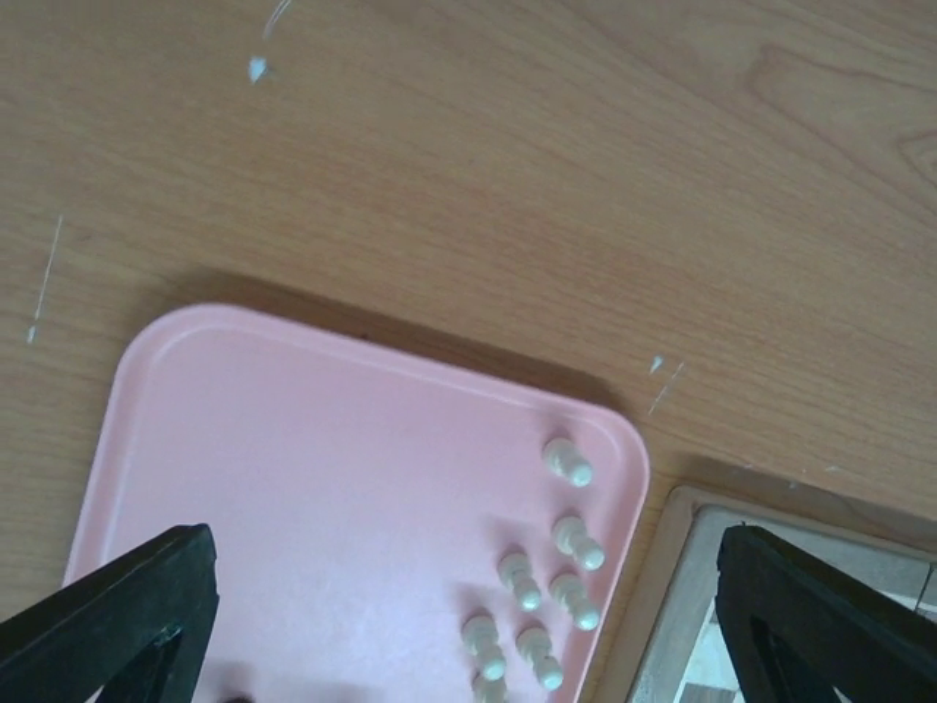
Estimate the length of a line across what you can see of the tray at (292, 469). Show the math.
Actual size ≈ 22.0 cm
Opposite edges: (91, 471), (608, 612)
Size in the image = √((608 - 91)² + (612 - 471)²) = 536 px
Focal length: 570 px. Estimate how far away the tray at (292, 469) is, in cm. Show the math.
Distance from the camera = focal length × actual size / size in the image = 570 × 22.0 / 536 = 23.4 cm
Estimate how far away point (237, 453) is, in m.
0.224
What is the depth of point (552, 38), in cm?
23.2
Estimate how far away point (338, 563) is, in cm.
24.0
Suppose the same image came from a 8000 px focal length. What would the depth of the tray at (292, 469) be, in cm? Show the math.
Distance from the camera = focal length × actual size / size in the image = 8000 × 22.0 / 536 = 328.4 cm
